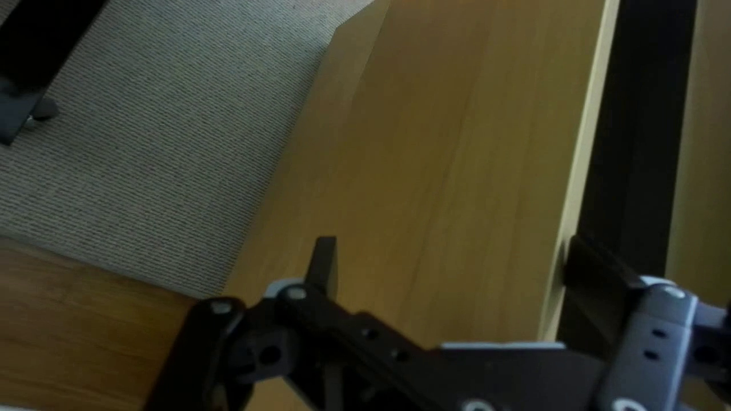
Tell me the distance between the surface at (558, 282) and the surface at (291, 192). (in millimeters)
576 mm.
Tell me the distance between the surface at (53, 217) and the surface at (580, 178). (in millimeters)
746 mm.
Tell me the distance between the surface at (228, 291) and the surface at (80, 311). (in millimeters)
222 mm.
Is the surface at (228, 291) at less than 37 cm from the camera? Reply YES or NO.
NO.
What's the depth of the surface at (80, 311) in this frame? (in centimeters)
66.0 cm.
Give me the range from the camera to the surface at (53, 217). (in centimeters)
64.5 cm.
